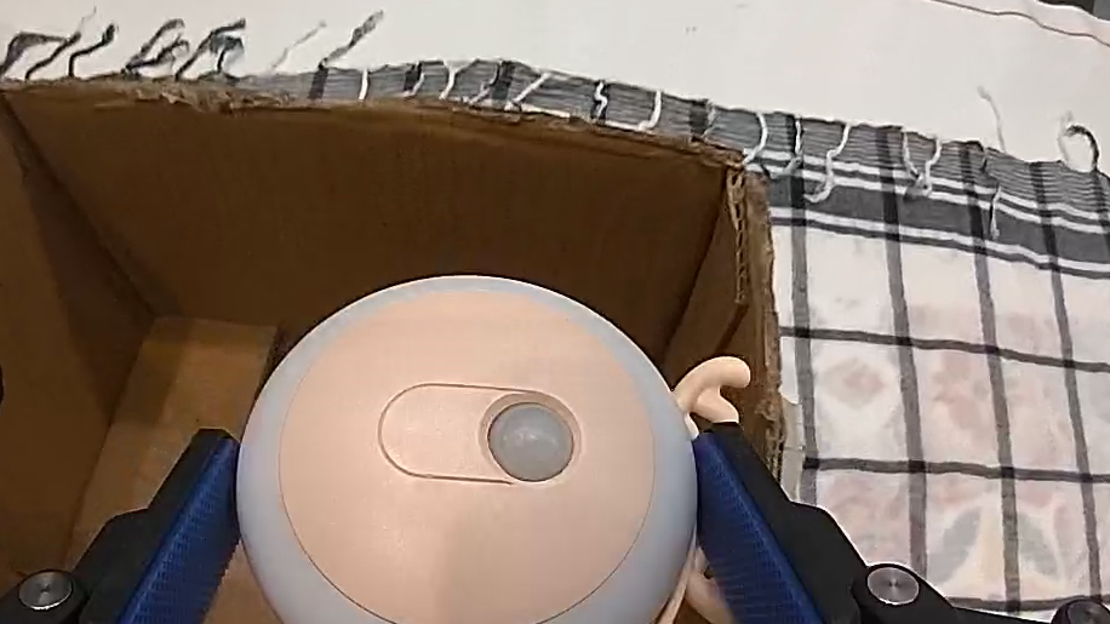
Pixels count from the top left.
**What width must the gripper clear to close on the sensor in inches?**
0.5 inches

